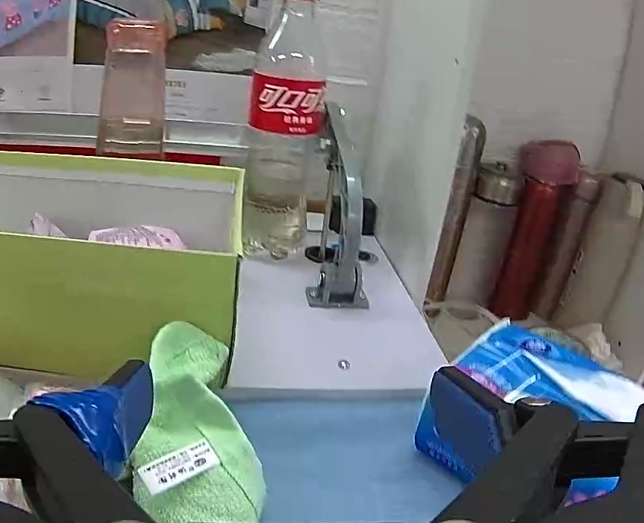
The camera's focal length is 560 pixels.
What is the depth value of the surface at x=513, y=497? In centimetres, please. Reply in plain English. In this image, the depth of the surface at x=513, y=497 is roughly 6.5 cm.
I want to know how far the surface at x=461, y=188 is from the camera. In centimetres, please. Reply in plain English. The surface at x=461, y=188 is at a depth of 62.0 cm.
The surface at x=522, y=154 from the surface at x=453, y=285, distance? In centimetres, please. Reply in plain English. Measured point to point, the surface at x=522, y=154 and the surface at x=453, y=285 are 18.3 cm apart.
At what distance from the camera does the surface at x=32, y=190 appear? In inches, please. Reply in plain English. From the lens, the surface at x=32, y=190 is about 16.2 in away.
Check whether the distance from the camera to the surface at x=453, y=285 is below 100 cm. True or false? True.
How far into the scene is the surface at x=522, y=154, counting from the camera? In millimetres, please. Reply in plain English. In camera coordinates, the surface at x=522, y=154 has a depth of 653 mm.
